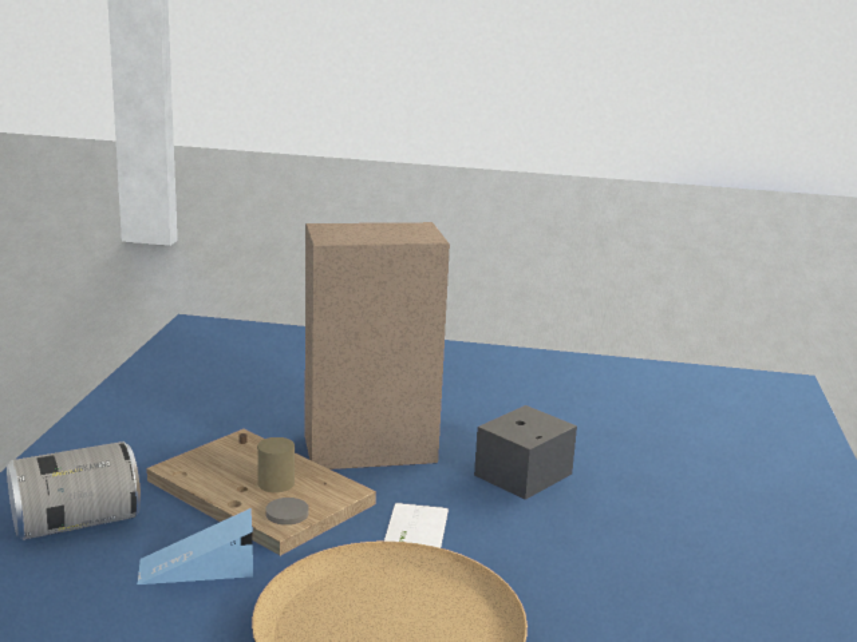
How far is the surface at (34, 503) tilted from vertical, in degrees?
About 19 deg.
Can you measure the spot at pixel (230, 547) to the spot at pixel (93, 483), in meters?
About 0.15 m.
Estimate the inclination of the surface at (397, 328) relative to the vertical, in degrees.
About 0 deg.
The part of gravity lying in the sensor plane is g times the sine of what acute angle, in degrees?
About 70 deg.
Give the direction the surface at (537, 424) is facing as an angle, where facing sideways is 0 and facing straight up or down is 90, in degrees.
About 90 deg.
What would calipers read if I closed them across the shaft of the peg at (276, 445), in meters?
About 0.04 m.
